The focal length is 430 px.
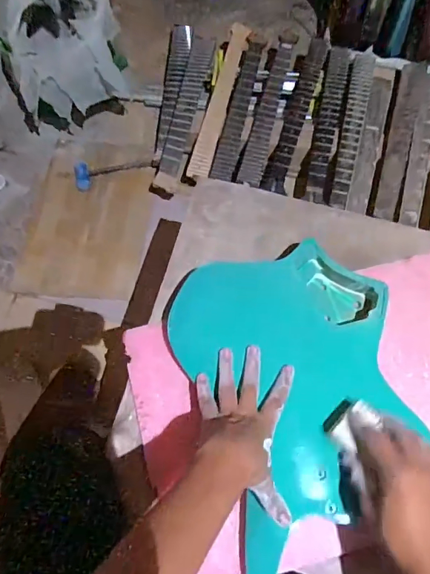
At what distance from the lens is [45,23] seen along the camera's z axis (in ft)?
3.558

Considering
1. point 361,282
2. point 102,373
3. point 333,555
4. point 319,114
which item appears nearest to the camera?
point 333,555

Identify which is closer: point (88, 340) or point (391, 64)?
point (88, 340)

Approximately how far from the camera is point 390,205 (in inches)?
42.32

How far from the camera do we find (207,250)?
0.665m

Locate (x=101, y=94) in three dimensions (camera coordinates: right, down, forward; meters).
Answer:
(-0.302, -0.510, 1.152)

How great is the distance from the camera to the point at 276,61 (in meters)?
1.249

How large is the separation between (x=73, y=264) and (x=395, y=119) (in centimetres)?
92.8

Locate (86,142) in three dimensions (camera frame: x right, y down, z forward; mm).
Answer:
(-365, -409, 1232)

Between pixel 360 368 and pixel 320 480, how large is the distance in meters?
0.148

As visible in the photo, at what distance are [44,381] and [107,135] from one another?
69.7 centimetres

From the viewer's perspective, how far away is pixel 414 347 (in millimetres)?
620

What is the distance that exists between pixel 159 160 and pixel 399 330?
800 mm

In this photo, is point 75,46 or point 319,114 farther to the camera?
point 319,114

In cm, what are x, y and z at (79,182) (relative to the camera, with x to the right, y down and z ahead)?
(-37.6, -29.2, 120.8)

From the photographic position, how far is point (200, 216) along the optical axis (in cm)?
68.4

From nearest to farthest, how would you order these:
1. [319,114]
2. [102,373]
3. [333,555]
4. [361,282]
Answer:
1. [333,555]
2. [361,282]
3. [102,373]
4. [319,114]

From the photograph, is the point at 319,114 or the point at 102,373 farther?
the point at 319,114

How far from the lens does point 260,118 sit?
3.913 ft

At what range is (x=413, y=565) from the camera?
0.383 metres

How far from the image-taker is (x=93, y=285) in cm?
109.3

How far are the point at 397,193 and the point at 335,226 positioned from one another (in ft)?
1.609

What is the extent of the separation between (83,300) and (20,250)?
23.1 cm
